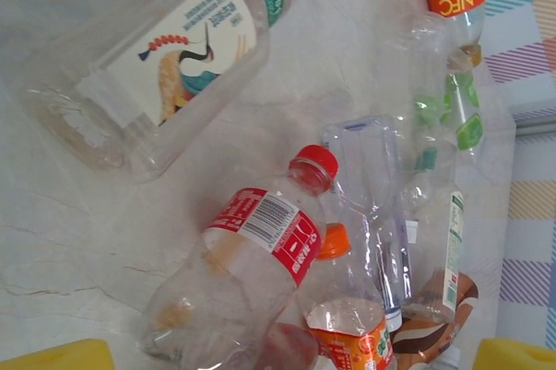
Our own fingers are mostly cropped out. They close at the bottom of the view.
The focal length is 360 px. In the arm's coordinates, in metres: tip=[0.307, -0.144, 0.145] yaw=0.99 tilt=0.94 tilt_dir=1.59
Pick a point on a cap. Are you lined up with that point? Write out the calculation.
Cap: pixel (337, 245)
Going straight down, the gripper lands at: (99, 297)
Offset right in the picture ≈ 0.139 m
Offset up in the picture ≈ 0.021 m
Picture right, in the arm's axes = (cos(yaw), sin(yaw)) = (cos(0.99), sin(0.99)) = (0.549, 0.836)
Picture up, in the arm's axes = (-sin(yaw), cos(yaw)) = (-0.836, 0.549)
Move = offset right · picture right + offset up · picture up = 0.139 · (0.549, 0.836) + 0.021 · (-0.836, 0.549) = (0.059, 0.128) m
New position = tip + move = (0.307, -0.144) + (0.059, 0.128) = (0.366, -0.016) m
Distance to move = √(0.059² + 0.128²) = 0.141 m
Lined up (within 0.02 m)? 0.141 ≥ 0.02, so no
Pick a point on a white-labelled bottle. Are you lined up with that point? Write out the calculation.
White-labelled bottle: pixel (125, 88)
Going straight down, the gripper lands at: (99, 297)
Offset right in the picture ≈ -0.015 m (measured parallel to the ground, though from here the point appears right of the landing spot)
Offset up in the picture ≈ 0.082 m
Picture right, in the arm's axes = (cos(yaw), sin(yaw)) = (cos(0.99), sin(0.99)) = (0.549, 0.836)
Picture up, in the arm's axes = (-sin(yaw), cos(yaw)) = (-0.836, 0.549)
Move = offset right · picture right + offset up · picture up = -0.015 · (0.549, 0.836) + 0.082 · (-0.836, 0.549) = (-0.077, 0.032) m
New position = tip + move = (0.307, -0.144) + (-0.077, 0.032) = (0.230, -0.112) m
Distance to move = √((-0.077)² + 0.032²) = 0.083 m
Lined up (within 0.02 m)? 0.083 ≥ 0.02, so no
